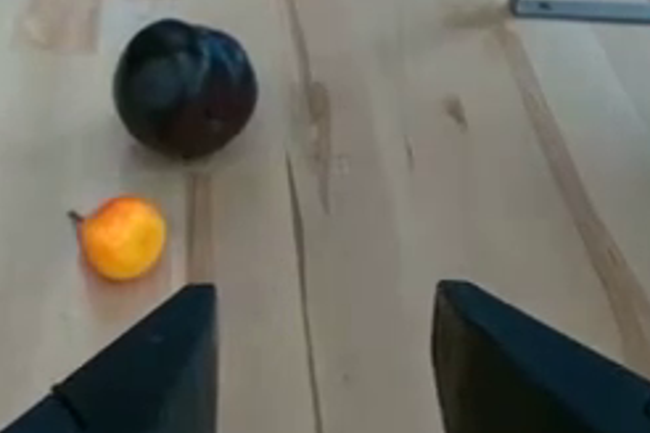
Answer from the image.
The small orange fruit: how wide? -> 0.031m.
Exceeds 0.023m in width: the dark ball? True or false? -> True.
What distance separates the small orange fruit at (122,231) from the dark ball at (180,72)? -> 0.069m.
